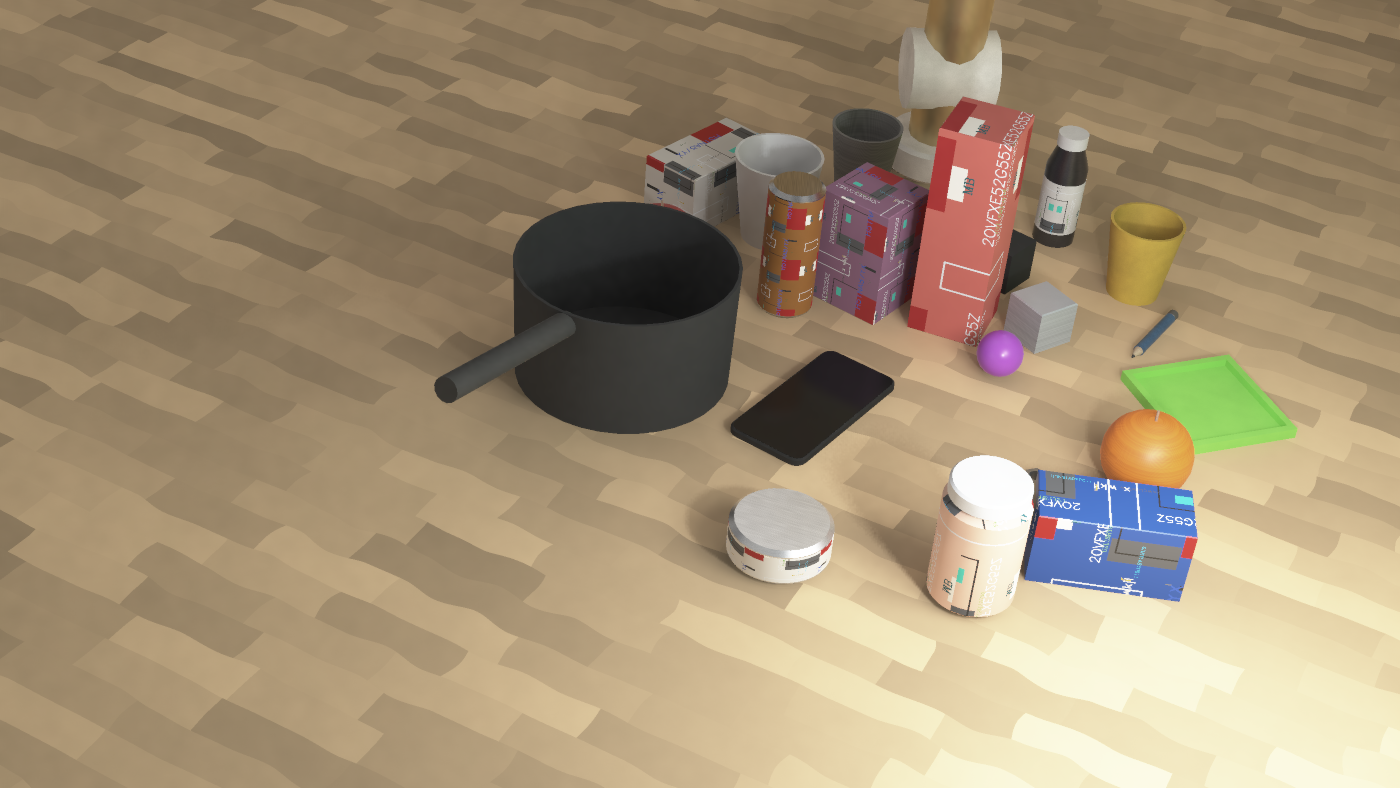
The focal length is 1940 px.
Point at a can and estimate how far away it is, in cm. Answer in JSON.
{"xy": [780, 536], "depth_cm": 153.1}
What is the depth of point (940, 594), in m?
1.519
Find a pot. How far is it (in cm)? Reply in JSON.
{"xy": [618, 286], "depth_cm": 181.7}
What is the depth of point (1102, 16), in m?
2.433
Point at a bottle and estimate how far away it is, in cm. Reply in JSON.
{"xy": [1062, 189], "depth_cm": 193.8}
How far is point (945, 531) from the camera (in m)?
1.489
